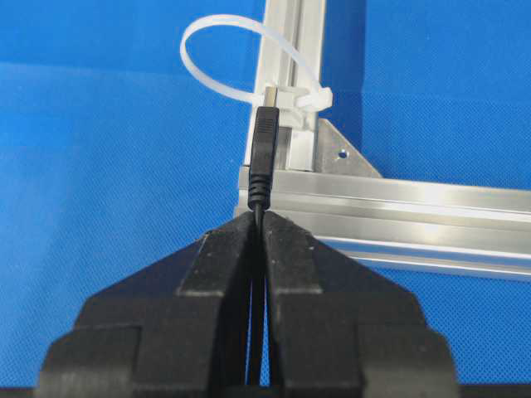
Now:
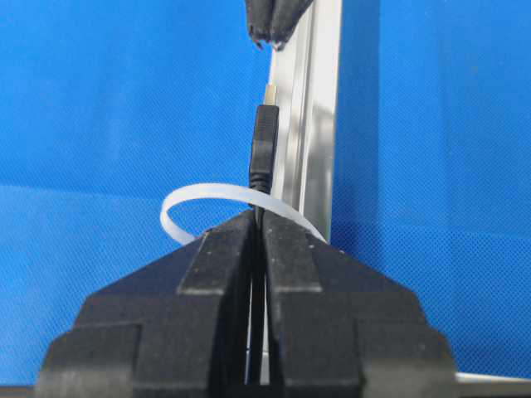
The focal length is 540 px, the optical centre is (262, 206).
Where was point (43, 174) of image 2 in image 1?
[81, 57]
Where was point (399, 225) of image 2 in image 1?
[383, 92]
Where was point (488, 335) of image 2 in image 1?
[456, 175]
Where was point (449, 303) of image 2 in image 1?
[423, 152]
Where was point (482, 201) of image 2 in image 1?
[455, 73]
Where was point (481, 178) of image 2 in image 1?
[455, 56]
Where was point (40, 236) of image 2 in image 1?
[80, 104]
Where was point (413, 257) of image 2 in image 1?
[394, 117]
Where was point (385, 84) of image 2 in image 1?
out of view
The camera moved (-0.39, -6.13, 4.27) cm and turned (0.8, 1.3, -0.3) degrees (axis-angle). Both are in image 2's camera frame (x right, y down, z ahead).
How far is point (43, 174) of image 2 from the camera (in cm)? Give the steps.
In image 1: (81, 57)
Lens distortion: small
Without the rotation = (81, 57) rotated by (-0.8, -1.3, 0.3) degrees = (69, 63)
Shift in y = 63 - 174 = -111 px
Pixels from centre = 63 - 206 = -143 px
Depth = (focal length * move down - pixels from centre * move ahead) / shift = (540 * (-6.13) - (-143) * 4.27) / (-111) = (-3310.2 - (-610.61)) / (-111) = -2699.59 / (-111) = 24.3 cm
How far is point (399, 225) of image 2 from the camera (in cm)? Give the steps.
In image 1: (383, 92)
Lens distortion: small
Without the rotation = (383, 92) rotated by (-0.8, -1.3, 0.3) degrees = (370, 101)
Shift in y = 101 - 225 = -124 px
Pixels from centre = 101 - 206 = -105 px
Depth = (focal length * move down - pixels from centre * move ahead) / shift = (540 * (-6.13) - (-105) * 4.27) / (-124) = (-3310.2 - (-448.35)) / (-124) = -2861.85 / (-124) = 23.1 cm
